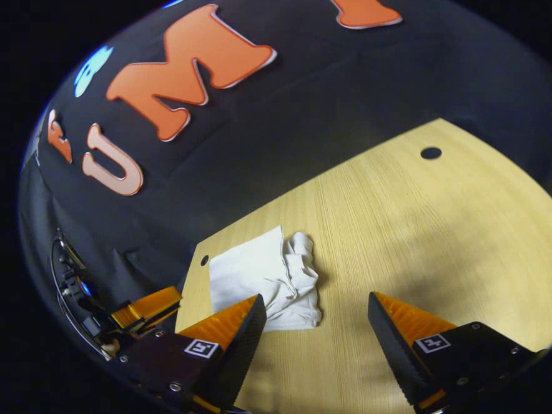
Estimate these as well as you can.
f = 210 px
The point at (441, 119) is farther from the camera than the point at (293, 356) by 12.8 centimetres.
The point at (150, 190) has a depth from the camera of 59.3 centimetres.
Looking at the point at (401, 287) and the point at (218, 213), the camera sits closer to the point at (401, 287).
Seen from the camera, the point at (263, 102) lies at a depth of 40.5 centimetres.
